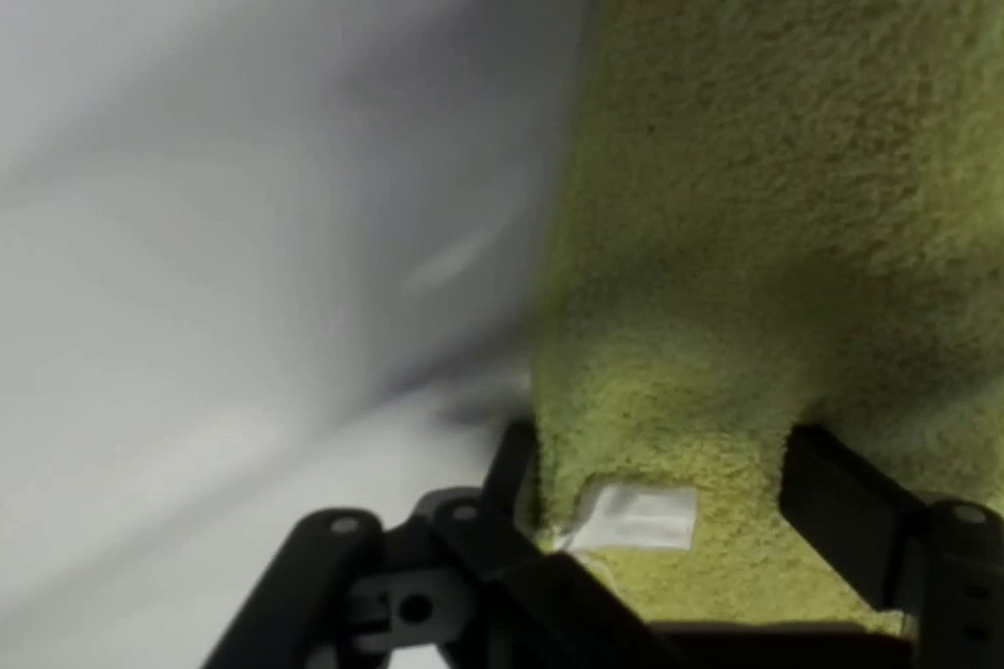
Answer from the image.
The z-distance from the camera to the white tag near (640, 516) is 15.3 centimetres.
